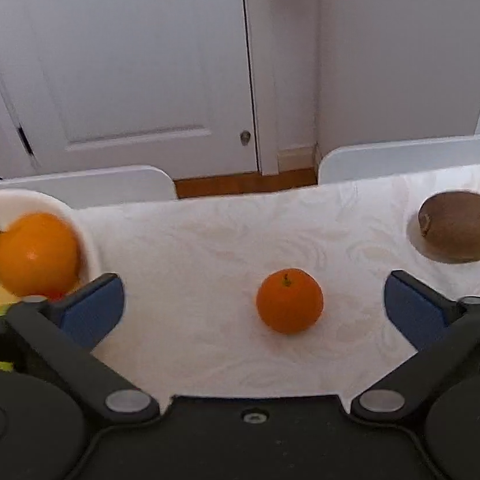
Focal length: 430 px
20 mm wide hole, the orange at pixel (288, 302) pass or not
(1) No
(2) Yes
(1) No
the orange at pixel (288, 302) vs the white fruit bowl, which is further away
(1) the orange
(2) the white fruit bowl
(2) the white fruit bowl
